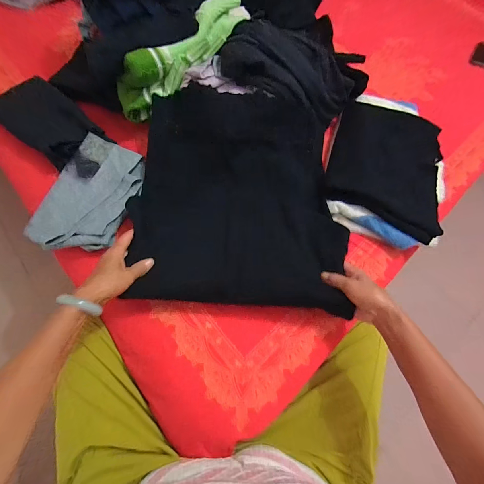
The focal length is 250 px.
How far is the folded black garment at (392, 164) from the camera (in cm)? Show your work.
Edges: (394, 108), (395, 247)
Actual span ≈ 33.9 cm
Apparent span = √((395 − 394)² + (247 − 108)²) = 139 px
Depth = focal length × actual span / apparent span = 250 × 33.9 / 139 = 61.0 cm
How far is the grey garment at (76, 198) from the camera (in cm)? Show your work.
Edges: (109, 141), (52, 249)
Actual span ≈ 25.3 cm
Apparent span = √((109 − 52)² + (249 − 141)²) = 122 px
Depth = focal length × actual span / apparent span = 250 × 25.3 / 122 = 51.8 cm
